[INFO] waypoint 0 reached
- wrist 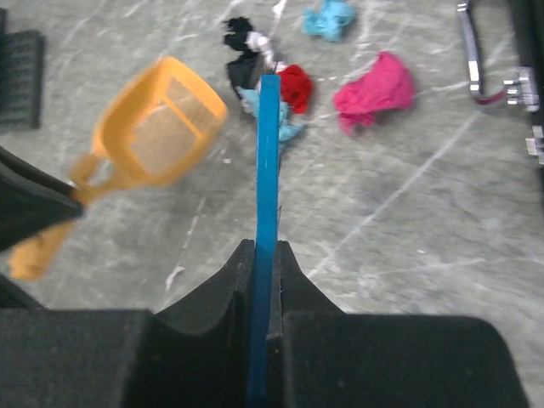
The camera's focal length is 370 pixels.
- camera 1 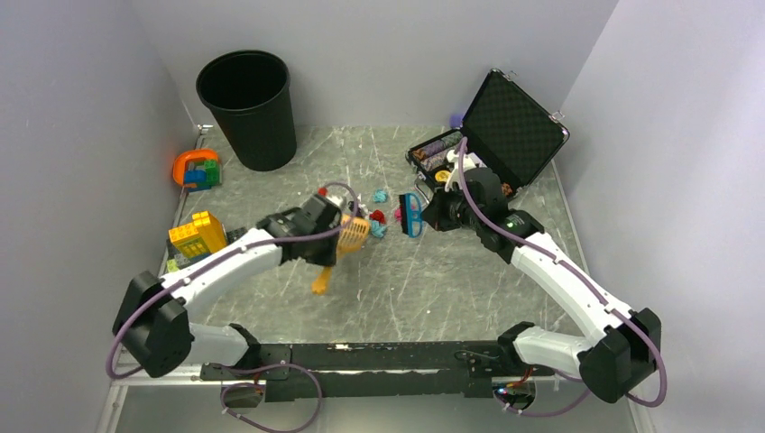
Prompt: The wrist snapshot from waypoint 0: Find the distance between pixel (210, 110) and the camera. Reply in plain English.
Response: The z-distance from the camera to pixel (210, 110) is 311 mm.

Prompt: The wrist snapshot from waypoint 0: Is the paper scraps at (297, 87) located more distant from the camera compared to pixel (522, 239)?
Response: yep

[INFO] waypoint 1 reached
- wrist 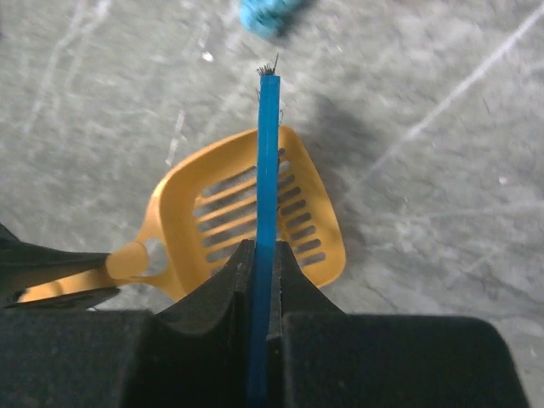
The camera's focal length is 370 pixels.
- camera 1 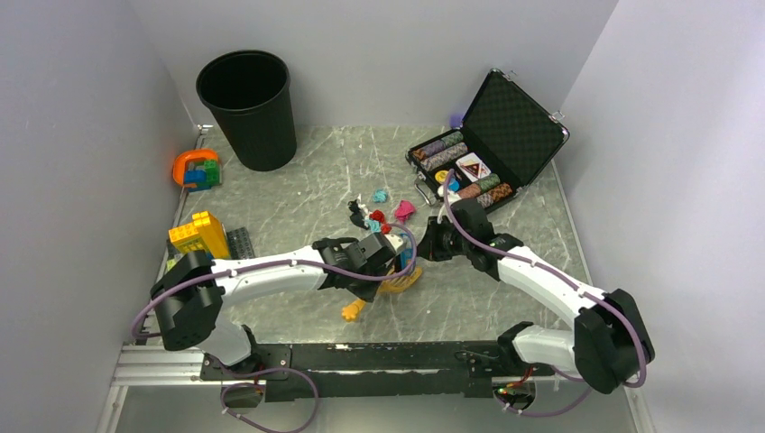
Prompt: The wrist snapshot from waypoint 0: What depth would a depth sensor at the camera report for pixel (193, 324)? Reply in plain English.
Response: From the lens, pixel (193, 324) is about 71 mm away.

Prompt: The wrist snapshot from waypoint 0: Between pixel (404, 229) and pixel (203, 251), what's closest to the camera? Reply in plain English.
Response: The nearer to the camera, of pixel (404, 229) and pixel (203, 251), is pixel (404, 229).

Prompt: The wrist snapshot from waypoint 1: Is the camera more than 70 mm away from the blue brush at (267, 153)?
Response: yep

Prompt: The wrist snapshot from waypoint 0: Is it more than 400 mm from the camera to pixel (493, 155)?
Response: nope

